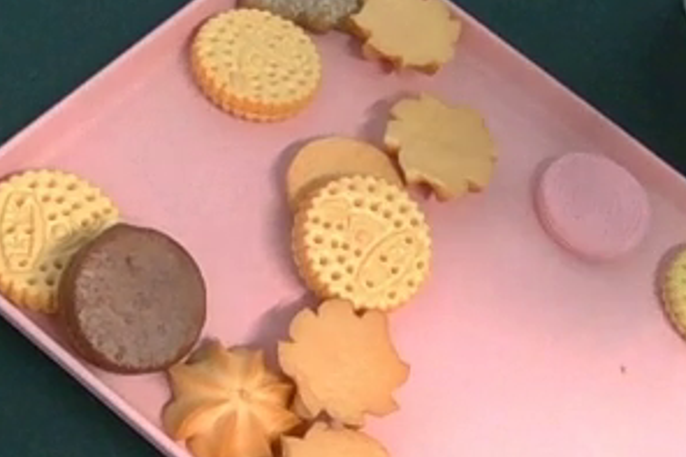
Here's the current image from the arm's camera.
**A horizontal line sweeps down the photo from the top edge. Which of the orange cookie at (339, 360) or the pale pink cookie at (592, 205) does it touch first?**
The pale pink cookie

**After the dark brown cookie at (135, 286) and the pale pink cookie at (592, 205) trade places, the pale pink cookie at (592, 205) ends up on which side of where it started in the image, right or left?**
Left

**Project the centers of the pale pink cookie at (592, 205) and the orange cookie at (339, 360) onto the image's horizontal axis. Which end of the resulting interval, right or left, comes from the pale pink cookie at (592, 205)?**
Right

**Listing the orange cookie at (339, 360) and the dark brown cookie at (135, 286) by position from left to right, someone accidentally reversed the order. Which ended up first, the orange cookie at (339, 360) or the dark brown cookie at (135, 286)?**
The orange cookie

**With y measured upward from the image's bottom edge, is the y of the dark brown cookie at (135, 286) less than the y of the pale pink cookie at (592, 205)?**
Yes

